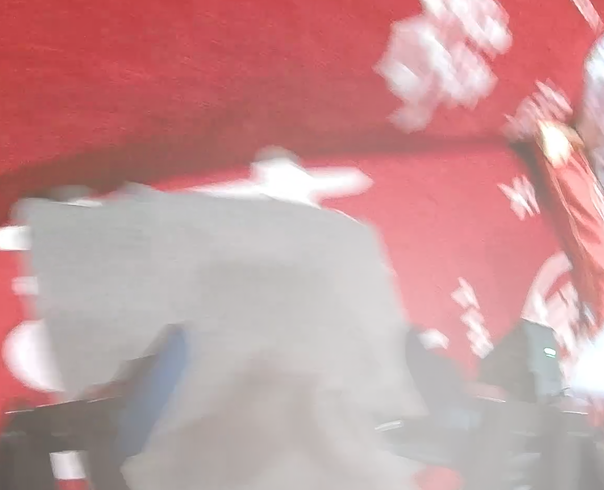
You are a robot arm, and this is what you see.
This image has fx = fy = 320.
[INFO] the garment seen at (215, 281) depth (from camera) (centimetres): 27
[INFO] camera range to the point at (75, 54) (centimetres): 13
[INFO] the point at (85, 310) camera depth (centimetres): 22
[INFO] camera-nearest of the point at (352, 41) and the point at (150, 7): point at (150, 7)
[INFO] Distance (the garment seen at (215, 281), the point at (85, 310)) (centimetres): 12
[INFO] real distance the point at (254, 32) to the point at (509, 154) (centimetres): 60
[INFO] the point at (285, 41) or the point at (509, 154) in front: point at (285, 41)
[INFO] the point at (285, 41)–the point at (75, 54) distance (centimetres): 14
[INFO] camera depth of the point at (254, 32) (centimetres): 17
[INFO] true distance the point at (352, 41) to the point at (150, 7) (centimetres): 15
